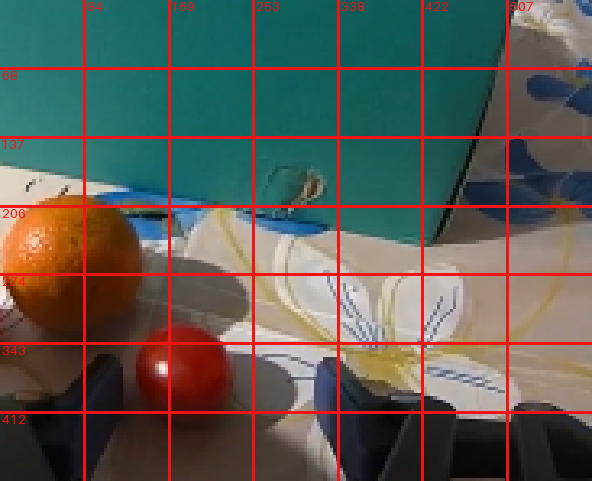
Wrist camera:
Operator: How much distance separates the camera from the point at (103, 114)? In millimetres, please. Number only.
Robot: 199
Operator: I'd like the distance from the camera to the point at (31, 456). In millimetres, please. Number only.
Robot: 72
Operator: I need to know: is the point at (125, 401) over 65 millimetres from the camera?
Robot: yes
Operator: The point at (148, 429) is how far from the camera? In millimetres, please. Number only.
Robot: 155
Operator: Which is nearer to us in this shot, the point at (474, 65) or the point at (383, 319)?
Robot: point at (474, 65)
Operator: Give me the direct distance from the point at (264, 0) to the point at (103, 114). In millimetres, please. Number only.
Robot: 74
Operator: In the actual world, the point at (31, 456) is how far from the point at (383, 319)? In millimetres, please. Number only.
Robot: 139
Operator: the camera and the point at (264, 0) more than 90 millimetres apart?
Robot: yes
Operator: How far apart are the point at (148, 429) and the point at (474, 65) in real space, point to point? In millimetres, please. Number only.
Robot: 141
